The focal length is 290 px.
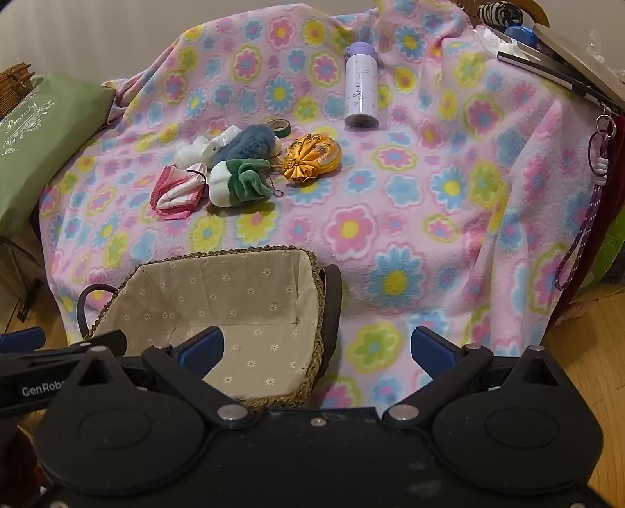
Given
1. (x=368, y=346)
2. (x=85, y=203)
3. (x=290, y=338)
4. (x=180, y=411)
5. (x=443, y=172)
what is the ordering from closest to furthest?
(x=180, y=411) < (x=368, y=346) < (x=290, y=338) < (x=443, y=172) < (x=85, y=203)

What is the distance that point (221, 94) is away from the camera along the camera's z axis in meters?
0.508

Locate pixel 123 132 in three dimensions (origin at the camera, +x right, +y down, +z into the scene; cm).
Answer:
(-48.0, -30.8, 54.9)

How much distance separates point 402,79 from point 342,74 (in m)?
0.119

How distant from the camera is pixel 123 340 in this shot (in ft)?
0.500

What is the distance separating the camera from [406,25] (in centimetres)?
39.3

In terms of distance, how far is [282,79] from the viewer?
0.497 metres

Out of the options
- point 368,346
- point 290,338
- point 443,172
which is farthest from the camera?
point 443,172

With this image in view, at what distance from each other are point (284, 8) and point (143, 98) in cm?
37.2

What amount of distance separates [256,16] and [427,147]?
1.418 ft

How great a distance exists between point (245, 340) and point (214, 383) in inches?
2.61

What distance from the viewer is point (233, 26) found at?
1.449ft

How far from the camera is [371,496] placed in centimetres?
3.4

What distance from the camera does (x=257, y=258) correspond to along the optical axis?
315mm

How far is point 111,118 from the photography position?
1.770 feet

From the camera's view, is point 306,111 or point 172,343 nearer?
point 172,343

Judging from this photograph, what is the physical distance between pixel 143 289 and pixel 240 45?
1.635 feet

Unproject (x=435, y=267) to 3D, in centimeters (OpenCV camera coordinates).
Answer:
(12.1, 0.9, 28.9)

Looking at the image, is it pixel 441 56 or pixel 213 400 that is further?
pixel 441 56

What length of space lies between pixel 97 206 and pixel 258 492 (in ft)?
1.839

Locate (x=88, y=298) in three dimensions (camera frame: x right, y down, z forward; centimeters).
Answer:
(-34.2, 6.0, 33.1)

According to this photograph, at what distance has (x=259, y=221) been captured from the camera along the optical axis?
339 mm
